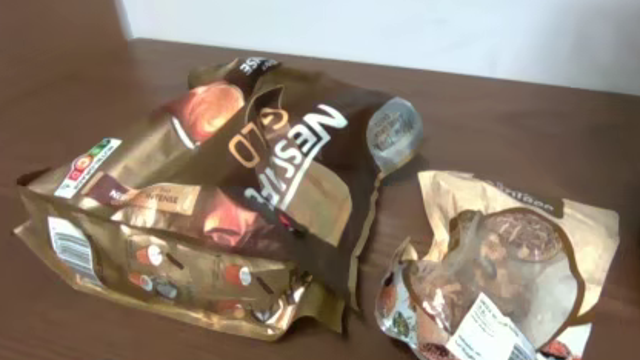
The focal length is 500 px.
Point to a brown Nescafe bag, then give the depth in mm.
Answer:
[213, 202], 283 mm

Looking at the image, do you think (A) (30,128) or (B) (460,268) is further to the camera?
(A) (30,128)

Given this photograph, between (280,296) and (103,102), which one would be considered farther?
(103,102)

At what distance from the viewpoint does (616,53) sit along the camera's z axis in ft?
1.690

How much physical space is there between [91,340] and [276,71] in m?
0.218

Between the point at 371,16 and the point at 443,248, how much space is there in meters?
0.362

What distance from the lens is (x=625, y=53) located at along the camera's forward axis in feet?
1.678

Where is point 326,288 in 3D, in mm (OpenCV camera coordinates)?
(5, 65, 298)

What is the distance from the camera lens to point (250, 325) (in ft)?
0.964

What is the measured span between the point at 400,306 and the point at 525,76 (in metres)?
0.410

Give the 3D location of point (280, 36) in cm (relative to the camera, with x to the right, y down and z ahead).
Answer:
(-4.8, -18.2, 66.2)

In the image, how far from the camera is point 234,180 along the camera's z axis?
0.299 metres

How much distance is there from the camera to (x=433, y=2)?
1.853 feet

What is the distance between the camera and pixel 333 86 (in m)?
0.392

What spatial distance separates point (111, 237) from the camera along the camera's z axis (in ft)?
0.976

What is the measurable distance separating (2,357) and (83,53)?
1.548ft

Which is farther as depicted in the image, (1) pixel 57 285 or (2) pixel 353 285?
(1) pixel 57 285

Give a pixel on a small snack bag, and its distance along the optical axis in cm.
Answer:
(497, 302), 27.3 cm

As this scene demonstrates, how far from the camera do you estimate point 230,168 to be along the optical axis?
30.4 centimetres
